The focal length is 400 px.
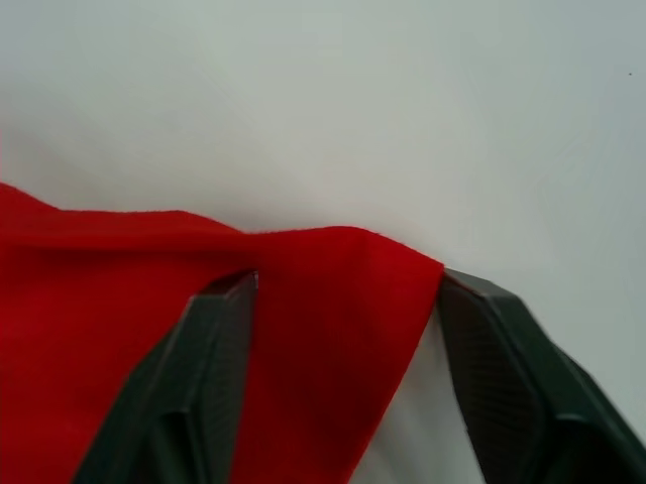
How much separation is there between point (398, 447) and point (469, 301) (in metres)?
0.037

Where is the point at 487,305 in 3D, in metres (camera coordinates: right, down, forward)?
(0.030, 0.012, 0.074)

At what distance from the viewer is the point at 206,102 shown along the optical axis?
122 mm

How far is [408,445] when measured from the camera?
0.287 ft

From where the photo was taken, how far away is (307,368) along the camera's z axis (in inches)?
3.69

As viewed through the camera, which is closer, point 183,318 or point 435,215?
point 183,318

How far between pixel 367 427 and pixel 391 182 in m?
0.059

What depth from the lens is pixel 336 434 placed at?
91mm

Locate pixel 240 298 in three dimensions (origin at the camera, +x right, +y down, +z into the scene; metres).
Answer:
(-0.018, 0.013, 0.086)

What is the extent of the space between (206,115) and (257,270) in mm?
53

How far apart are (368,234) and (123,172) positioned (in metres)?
0.075

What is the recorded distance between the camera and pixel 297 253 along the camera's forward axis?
0.324 ft

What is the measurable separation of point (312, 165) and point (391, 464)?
0.074m

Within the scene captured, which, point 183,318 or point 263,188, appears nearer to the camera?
point 183,318

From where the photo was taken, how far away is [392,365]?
91mm

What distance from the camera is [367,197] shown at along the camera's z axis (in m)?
0.099

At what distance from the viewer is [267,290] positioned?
0.100 metres

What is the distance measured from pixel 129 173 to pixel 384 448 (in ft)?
0.329

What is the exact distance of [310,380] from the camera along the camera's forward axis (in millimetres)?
93

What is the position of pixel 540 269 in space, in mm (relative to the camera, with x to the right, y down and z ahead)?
(50, 7, 91)
